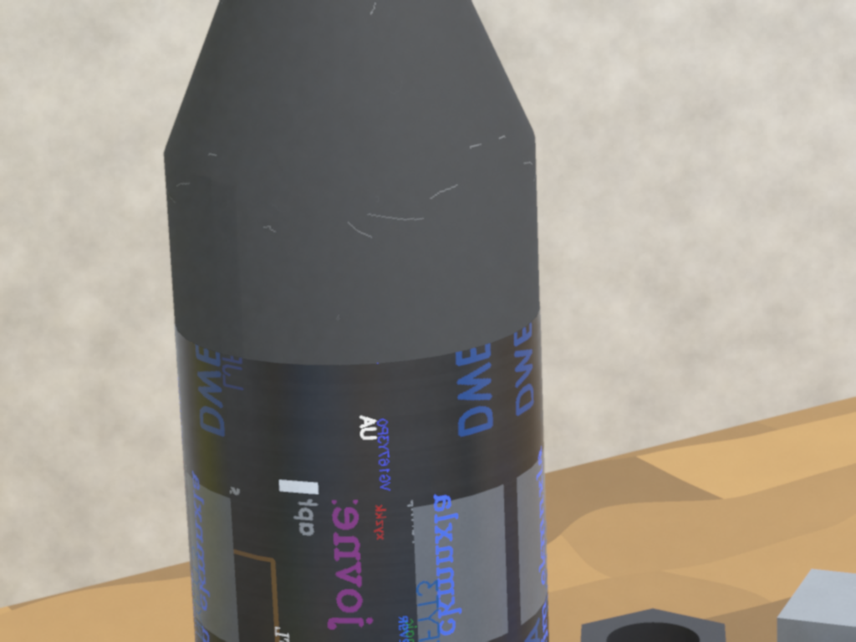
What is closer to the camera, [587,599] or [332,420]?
[332,420]

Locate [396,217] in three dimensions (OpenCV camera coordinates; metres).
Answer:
(-0.006, -0.020, 0.525)

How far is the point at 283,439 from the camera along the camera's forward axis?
539mm

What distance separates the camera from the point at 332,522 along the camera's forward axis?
542 mm

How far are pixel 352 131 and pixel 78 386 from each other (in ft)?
7.766

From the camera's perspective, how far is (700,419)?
291.2 centimetres

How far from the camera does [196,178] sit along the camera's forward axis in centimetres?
53.6

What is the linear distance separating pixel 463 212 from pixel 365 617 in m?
0.084

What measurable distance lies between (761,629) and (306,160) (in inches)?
12.08

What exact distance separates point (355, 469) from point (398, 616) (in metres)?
0.033

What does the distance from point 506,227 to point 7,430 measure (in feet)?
7.803

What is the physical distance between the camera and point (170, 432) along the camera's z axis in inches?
113.46

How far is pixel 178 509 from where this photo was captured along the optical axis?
2906mm

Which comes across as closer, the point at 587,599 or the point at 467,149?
the point at 467,149

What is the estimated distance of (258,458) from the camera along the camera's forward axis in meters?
0.543

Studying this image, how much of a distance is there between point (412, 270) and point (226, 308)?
3.9cm

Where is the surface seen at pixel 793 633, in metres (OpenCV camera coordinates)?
(0.093, 0.080, 0.697)

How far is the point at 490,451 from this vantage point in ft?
1.799

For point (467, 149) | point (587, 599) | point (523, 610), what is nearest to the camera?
point (467, 149)

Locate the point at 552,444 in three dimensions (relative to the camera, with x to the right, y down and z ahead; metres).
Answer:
(0.133, 0.131, 2.910)

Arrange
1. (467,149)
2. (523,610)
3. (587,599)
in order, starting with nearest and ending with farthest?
1. (467,149)
2. (523,610)
3. (587,599)

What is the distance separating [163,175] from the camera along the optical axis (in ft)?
9.200
